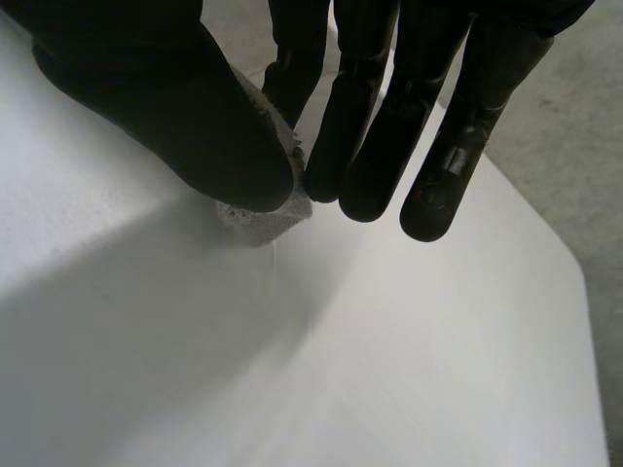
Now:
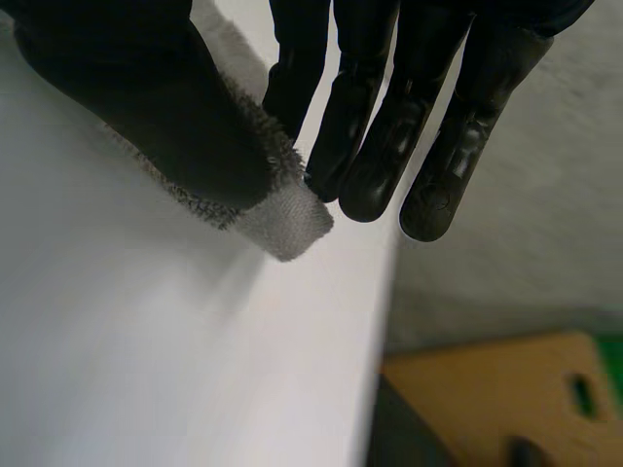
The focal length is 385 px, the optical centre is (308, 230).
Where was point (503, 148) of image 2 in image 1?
out of view
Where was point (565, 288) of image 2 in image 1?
out of view
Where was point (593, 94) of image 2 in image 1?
out of view
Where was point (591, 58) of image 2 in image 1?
out of view
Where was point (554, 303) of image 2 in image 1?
out of view
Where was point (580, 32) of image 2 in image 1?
out of view
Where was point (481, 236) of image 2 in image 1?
out of view
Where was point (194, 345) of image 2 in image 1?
out of view
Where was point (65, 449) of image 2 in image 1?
out of view
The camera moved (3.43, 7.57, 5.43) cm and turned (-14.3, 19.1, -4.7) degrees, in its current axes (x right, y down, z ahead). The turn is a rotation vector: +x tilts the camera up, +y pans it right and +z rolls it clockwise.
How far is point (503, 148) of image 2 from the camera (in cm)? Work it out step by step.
In image 1: out of view, so can't triangulate
Depth by eye ≈ 64.3 cm
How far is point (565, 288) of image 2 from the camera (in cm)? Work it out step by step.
In image 1: out of view, so can't triangulate
Depth by eye ≈ 76.7 cm
